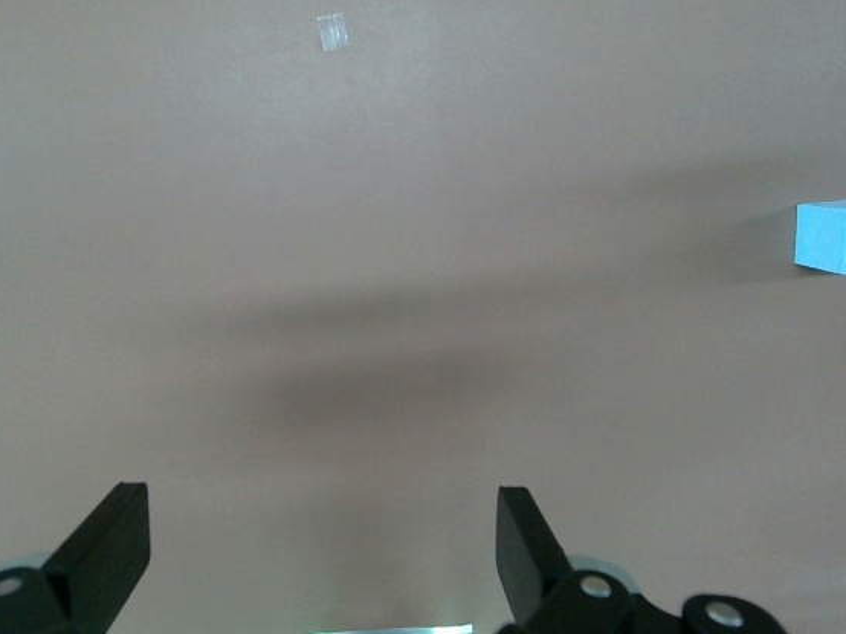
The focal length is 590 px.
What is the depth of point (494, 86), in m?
0.547
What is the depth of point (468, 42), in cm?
53.9
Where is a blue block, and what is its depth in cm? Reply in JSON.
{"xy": [820, 232], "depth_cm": 54.9}
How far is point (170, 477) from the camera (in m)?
0.627
